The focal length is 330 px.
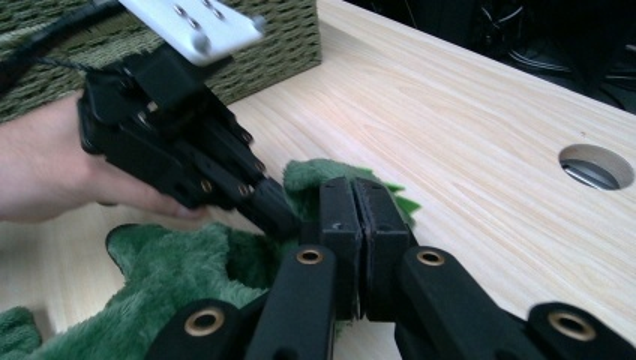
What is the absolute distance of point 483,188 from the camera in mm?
249

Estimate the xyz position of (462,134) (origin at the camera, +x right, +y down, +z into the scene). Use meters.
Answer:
(0.130, -0.042, 0.290)

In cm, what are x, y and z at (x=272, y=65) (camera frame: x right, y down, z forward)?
(-4.8, -12.6, 35.4)

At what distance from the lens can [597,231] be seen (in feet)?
0.713

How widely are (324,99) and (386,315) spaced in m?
0.287

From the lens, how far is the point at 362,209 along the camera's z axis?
9.1 cm

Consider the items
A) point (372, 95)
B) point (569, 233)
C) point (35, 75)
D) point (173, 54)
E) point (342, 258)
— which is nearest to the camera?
point (342, 258)

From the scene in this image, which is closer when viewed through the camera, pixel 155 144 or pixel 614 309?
pixel 155 144

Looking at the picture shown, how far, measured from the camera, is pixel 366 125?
12.17 inches

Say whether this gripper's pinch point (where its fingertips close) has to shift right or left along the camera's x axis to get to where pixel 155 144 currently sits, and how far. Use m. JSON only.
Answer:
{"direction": "left", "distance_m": 0.086}

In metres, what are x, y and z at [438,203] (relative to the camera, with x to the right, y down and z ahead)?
(0.092, 0.017, 0.244)

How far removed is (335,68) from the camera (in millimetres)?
380

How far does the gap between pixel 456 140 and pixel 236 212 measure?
19.8cm

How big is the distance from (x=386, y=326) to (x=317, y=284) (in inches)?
5.99

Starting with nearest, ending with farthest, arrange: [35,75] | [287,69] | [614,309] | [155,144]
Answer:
[155,144]
[614,309]
[35,75]
[287,69]

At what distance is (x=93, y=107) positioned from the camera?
135 millimetres

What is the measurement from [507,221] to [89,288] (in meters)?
0.299

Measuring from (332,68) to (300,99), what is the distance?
0.223 ft

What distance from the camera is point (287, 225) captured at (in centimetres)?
19.1

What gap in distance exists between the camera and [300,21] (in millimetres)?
347

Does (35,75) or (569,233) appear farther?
(35,75)

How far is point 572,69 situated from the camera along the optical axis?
4.034 ft

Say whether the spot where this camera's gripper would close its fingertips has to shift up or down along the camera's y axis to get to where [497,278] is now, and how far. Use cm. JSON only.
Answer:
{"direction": "down", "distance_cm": 5.3}

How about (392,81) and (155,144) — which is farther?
(392,81)

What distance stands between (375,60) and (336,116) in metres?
0.111

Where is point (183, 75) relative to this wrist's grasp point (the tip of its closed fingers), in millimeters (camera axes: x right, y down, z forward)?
(-66, -53, 26)

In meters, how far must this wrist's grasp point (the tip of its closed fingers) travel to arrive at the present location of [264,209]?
0.085
